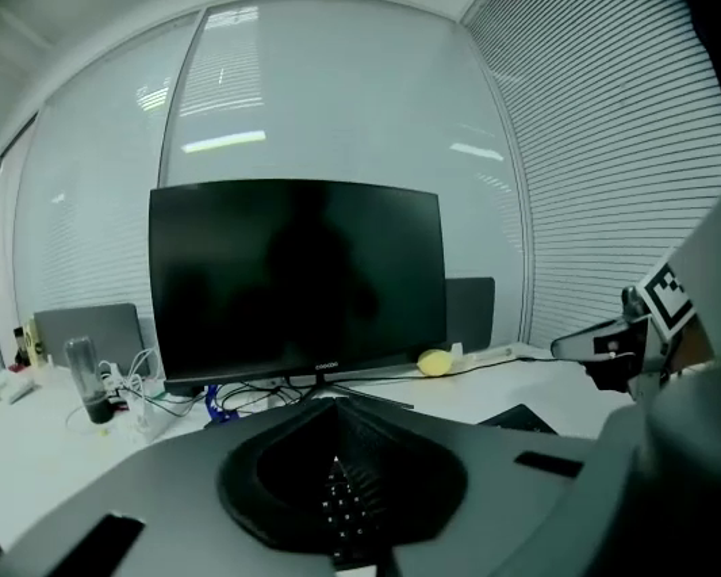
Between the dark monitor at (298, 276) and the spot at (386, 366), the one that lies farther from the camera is the spot at (386, 366).
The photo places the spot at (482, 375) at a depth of 19.7 inches.
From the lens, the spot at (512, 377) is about 18.7 inches away.
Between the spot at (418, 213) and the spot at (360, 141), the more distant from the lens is the spot at (360, 141).
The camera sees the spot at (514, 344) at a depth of 26.5 inches.
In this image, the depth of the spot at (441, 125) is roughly 23.3 inches.
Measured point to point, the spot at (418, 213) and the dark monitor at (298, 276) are 11.9 inches apart.
